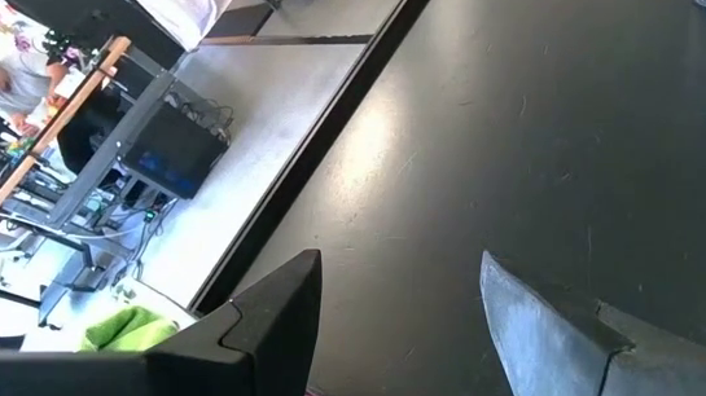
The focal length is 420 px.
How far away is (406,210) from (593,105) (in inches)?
6.84

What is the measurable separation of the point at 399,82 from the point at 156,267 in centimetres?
261.8

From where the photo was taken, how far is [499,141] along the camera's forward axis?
0.35 m

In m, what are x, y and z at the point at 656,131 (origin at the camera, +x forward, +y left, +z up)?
(0.273, -0.205, 0.045)

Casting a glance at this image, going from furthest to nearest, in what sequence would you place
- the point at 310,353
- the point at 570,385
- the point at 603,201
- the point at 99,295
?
the point at 99,295
the point at 603,201
the point at 310,353
the point at 570,385

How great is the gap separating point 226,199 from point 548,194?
2.47 metres

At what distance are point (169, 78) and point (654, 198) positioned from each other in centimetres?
309.1

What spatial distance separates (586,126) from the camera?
30.9 centimetres

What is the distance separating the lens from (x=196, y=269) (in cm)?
238.6

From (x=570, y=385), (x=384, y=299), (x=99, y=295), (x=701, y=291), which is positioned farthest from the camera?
(x=99, y=295)

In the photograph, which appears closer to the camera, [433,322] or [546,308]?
[546,308]

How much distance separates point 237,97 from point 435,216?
3.26 meters

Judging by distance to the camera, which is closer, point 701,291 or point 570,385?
point 570,385

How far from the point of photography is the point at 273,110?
285.0cm

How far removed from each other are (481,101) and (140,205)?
10.121 feet

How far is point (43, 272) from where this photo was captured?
324.5cm

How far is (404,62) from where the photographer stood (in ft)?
1.68

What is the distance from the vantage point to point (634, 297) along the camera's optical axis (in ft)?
0.77

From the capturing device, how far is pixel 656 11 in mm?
321

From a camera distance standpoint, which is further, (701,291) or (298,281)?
(701,291)

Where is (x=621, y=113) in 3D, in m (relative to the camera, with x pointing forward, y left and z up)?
(0.296, -0.195, 0.062)

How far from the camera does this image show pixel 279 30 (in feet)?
12.01

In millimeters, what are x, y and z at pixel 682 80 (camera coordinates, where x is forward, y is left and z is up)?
(279, -228, 81)
